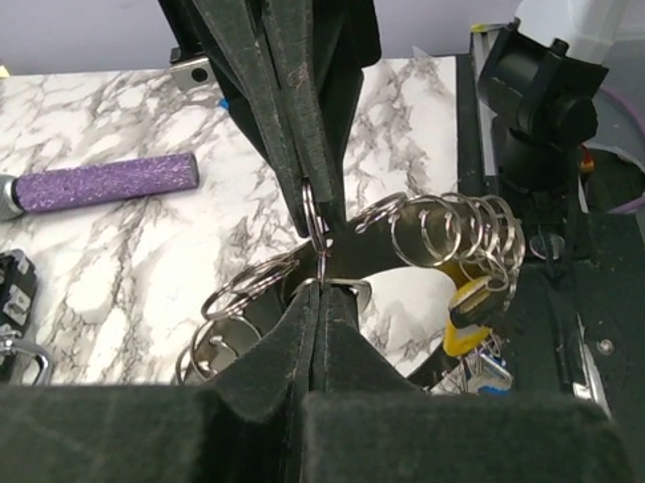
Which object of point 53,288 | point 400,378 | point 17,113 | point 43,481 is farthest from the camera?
point 17,113

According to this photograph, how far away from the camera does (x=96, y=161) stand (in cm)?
62.7

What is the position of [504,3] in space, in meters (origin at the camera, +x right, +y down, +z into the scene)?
(0.240, -0.313, 0.667)

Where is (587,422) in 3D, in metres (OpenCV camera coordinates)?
(0.017, 0.012, 0.032)

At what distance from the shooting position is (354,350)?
0.320 feet

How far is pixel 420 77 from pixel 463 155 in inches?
6.28

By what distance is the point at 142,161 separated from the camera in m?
0.552

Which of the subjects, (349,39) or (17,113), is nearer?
(349,39)

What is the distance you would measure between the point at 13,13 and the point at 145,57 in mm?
200

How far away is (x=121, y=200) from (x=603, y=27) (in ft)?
1.569

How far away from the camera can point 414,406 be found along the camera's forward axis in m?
0.033

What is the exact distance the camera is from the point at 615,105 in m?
0.554

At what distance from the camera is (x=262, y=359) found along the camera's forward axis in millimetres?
93

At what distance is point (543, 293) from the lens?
413 mm

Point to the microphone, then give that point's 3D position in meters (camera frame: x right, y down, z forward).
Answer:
(89, 188), at (-0.241, -0.055, 0.547)

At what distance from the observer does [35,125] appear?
0.705 m

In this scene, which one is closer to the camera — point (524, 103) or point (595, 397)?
point (595, 397)

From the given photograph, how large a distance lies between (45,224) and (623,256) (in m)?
0.564
